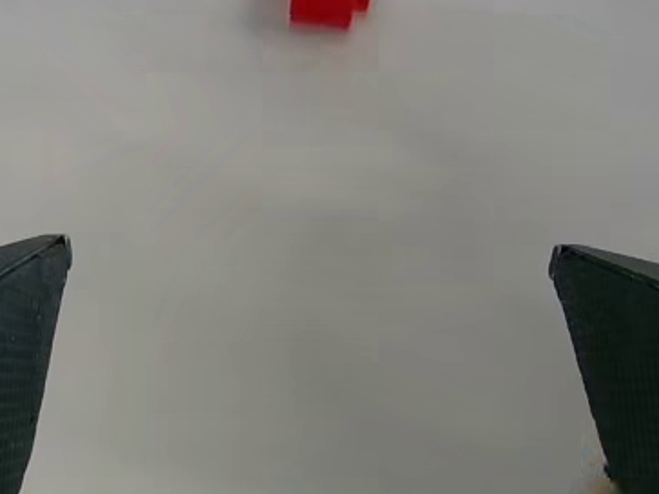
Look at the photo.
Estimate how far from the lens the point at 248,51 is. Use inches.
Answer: About 8.5 in
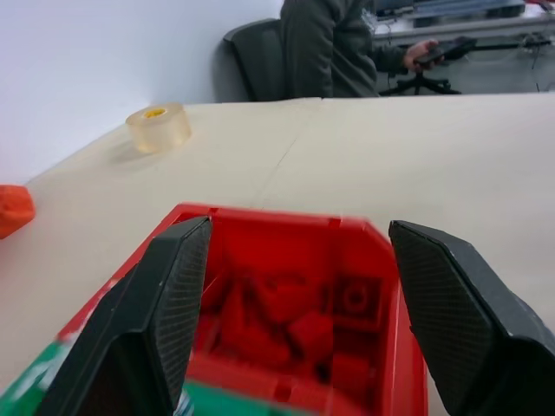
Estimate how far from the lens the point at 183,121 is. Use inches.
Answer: About 24.4 in
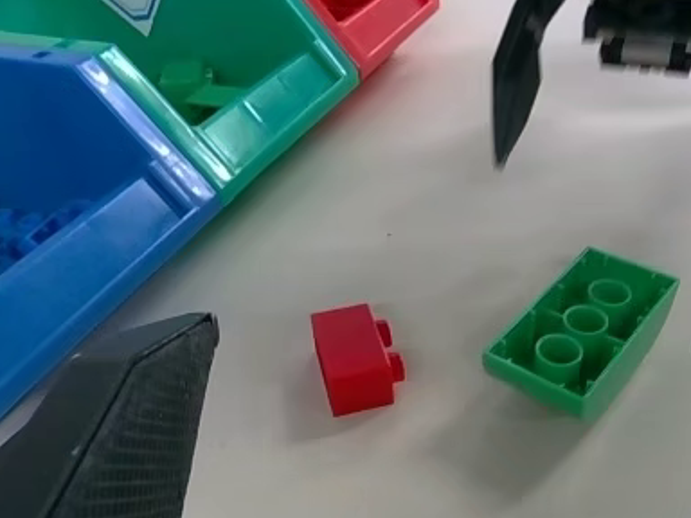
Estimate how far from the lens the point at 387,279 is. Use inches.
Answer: About 10.3 in
